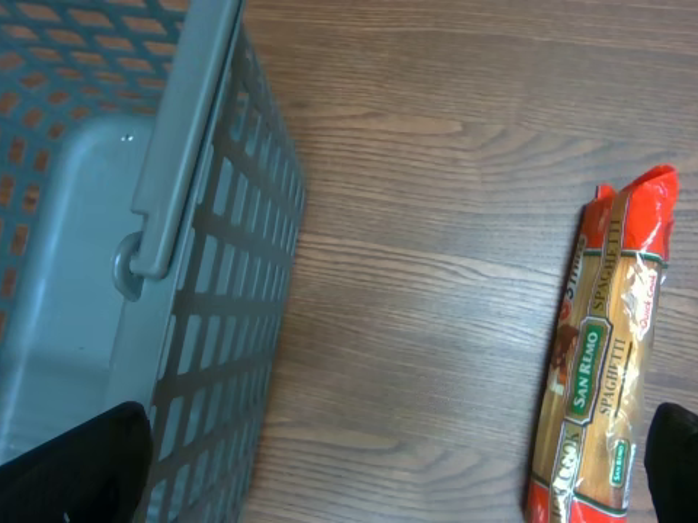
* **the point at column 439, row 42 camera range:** 17in
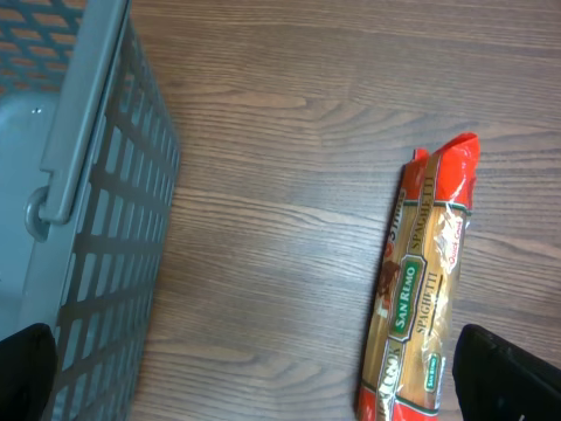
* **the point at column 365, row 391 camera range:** 14in
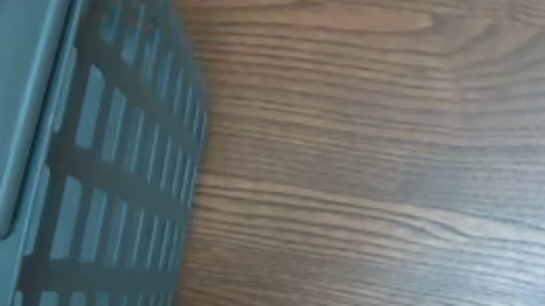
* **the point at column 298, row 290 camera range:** 16in
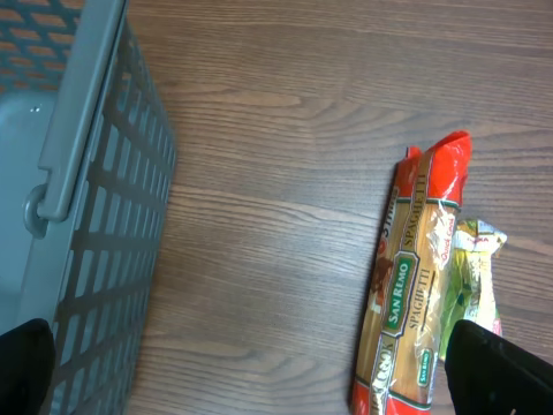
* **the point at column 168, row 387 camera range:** 15in
